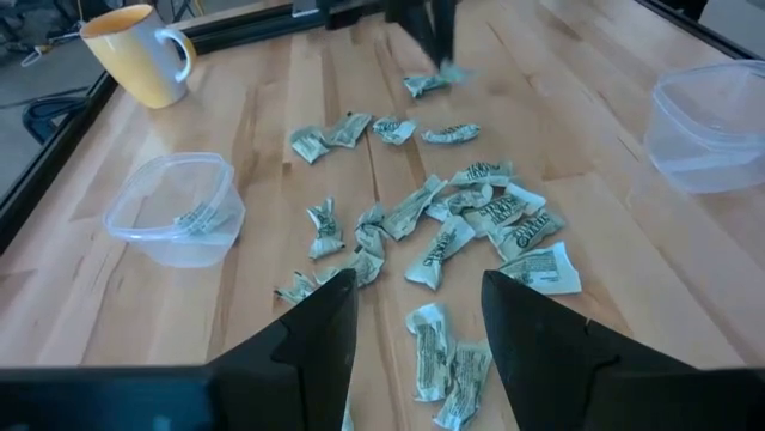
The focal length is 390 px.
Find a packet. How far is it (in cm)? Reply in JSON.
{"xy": [456, 234], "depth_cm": 27.6}
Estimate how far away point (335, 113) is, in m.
0.425
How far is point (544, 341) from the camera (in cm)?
7.2
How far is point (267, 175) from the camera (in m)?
0.371
